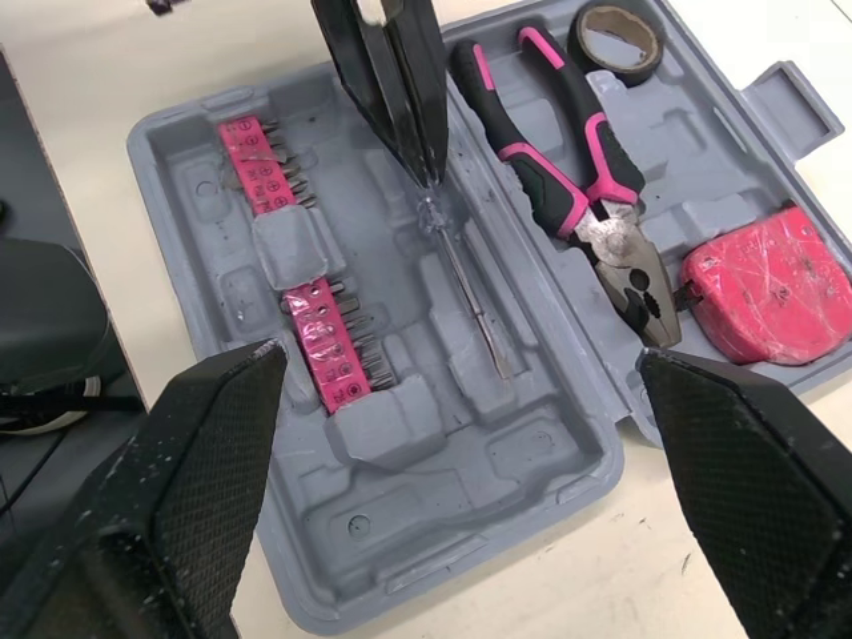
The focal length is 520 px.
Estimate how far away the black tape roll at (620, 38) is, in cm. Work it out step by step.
Real size ~ 4.4 cm
Edges: (573, 24), (662, 52)
Apparent size = sqrt((662 - 573)**2 + (52 - 24)**2) = 93 px
Depth = focal length * real size / apparent size = 520 * 4.4 / 93 = 24.6 cm
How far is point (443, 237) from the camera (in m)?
0.200
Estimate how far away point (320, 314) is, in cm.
18.7
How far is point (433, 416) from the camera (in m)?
0.179
